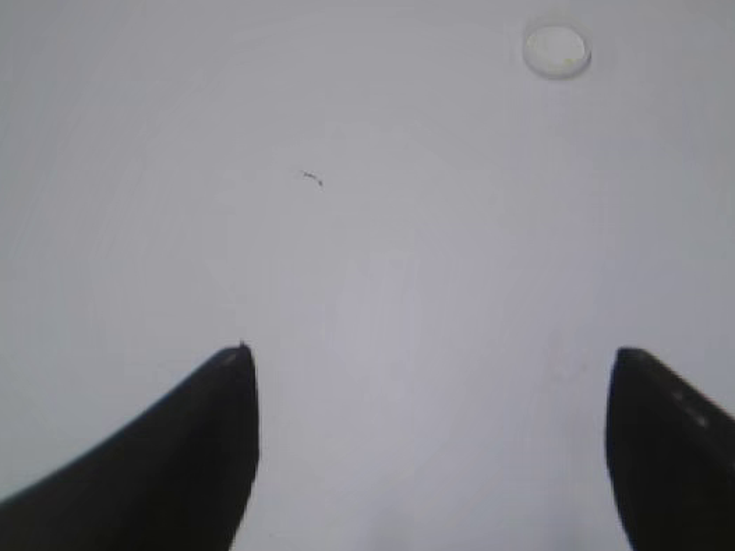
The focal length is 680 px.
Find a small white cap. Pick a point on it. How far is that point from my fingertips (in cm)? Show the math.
Where the fingertips would meet: pixel (431, 402), depth ≈ 12.0 cm
Small white cap: pixel (555, 45), depth ≈ 40.5 cm
Ahead = object depth - fingertip depth = 40.5 - 12.0 = 28.5 cm
Right of the fingertips ≈ 7.8 cm
Down from the fingertips ≈ -13.4 cm
Distance = sqrt(ahead^2 + right^2 + down^2) = sqrt(28.5^2 + 7.8^2 + (-13.4)^2) = 32.4 cm
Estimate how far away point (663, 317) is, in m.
0.327
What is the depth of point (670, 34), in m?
0.409
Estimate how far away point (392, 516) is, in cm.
28.9
